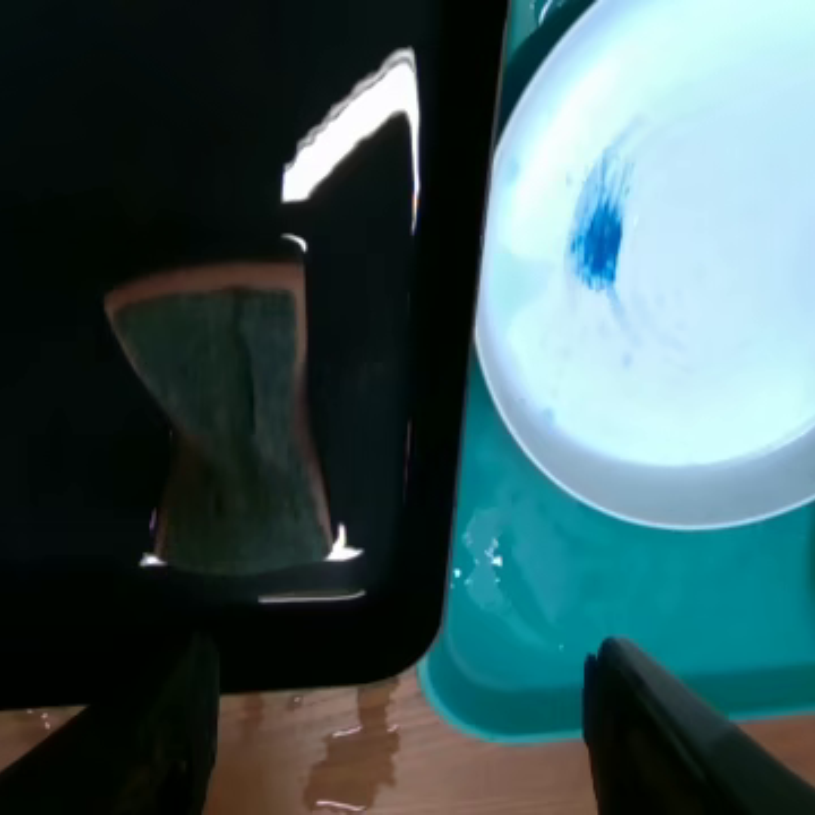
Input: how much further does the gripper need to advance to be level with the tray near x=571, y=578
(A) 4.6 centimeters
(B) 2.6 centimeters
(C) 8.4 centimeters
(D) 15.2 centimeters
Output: (D)
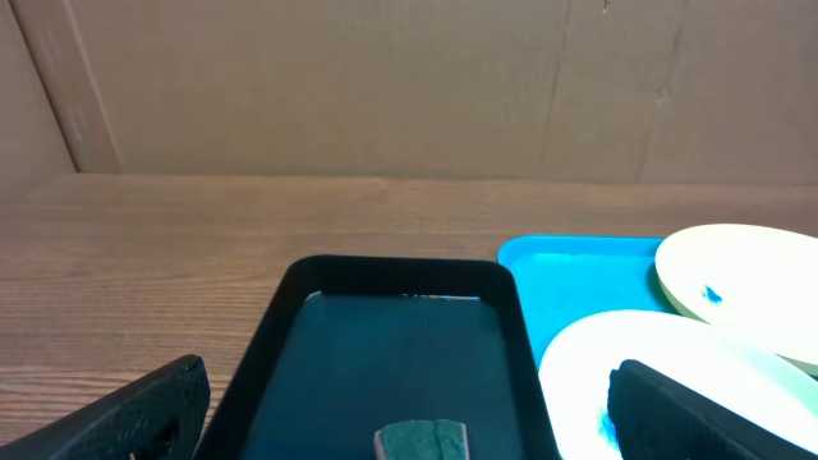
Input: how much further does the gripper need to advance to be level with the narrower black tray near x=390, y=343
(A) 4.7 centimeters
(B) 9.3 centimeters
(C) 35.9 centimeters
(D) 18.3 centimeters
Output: (D)
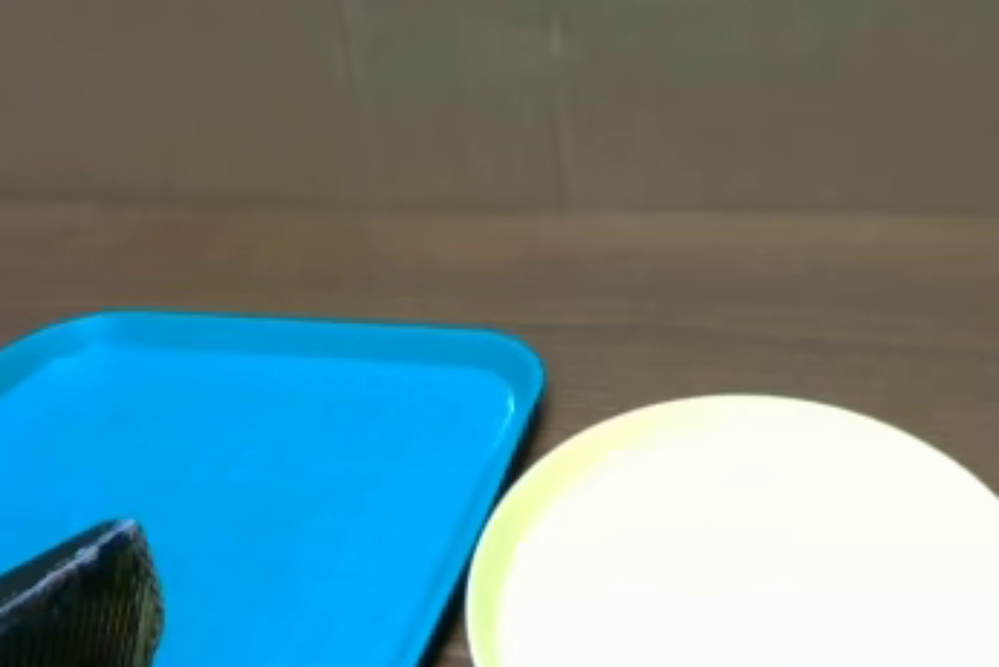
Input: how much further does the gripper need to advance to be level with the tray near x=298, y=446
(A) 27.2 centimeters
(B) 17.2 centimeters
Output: (A)
